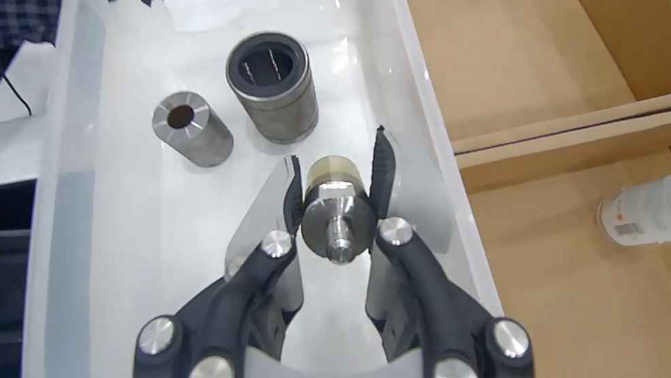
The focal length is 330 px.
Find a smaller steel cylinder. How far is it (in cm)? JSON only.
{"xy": [191, 130], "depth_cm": 20.7}
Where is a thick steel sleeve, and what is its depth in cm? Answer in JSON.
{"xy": [274, 91], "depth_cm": 19.1}
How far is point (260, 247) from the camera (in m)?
0.087
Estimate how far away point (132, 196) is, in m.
0.244
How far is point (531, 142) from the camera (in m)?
0.180
